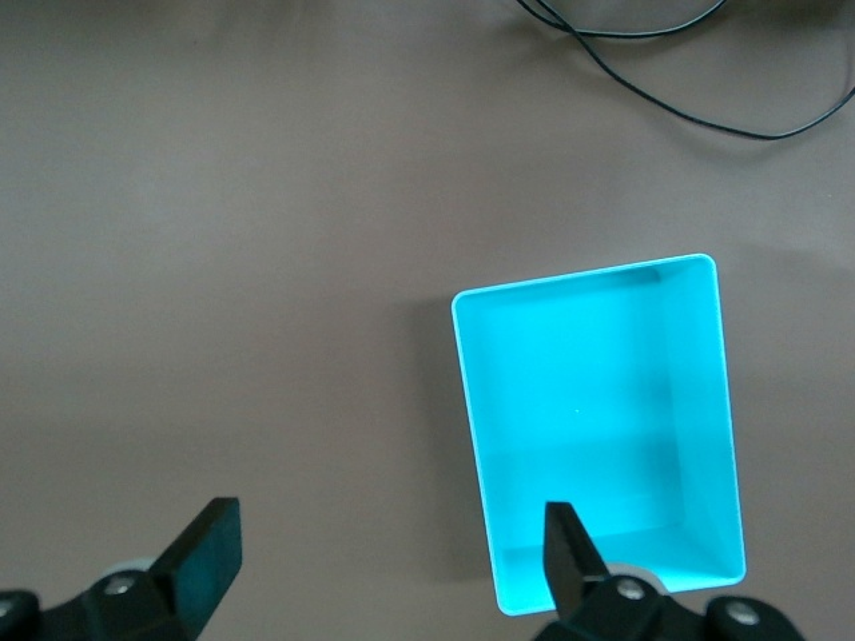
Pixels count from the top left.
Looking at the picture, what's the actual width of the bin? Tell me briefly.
For the bin, the width is 10.4 inches.
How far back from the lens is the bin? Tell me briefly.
The bin lies at roughly 23.1 inches from the camera.
